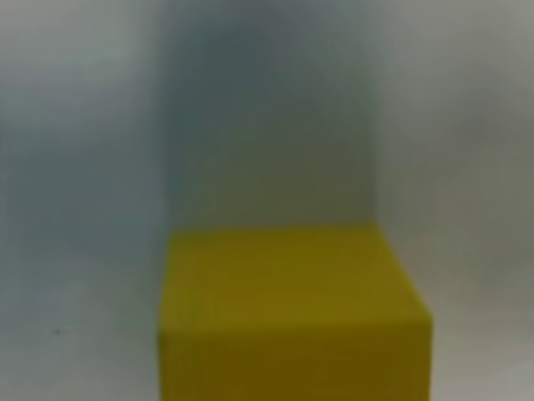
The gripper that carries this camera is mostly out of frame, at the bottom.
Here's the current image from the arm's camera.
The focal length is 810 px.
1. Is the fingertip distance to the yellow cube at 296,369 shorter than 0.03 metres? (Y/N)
Y
